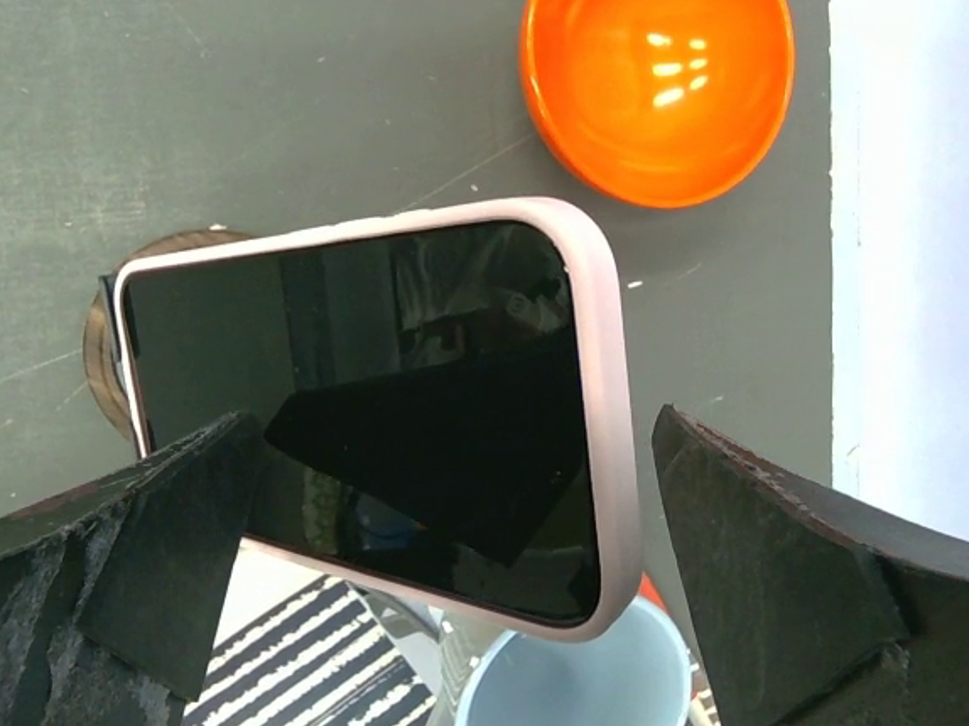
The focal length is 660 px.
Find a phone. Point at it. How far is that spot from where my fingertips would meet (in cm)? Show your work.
Where the fingertips would meet: pixel (457, 428), depth ≈ 14.9 cm
Phone: pixel (424, 358), depth ≈ 11.7 cm
Forward = object depth - fingertip depth = 11.7 - 14.9 = -3.2 cm
Right of the fingertips ≈ -0.5 cm
Down from the fingertips ≈ -1.7 cm
Distance = sqrt(forward^2 + right^2 + down^2) = sqrt((-3.2)^2 + (-0.5)^2 + (-1.7)^2) = 3.7 cm
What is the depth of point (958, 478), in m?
0.326
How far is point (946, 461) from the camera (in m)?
0.332
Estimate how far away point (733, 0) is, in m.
0.259
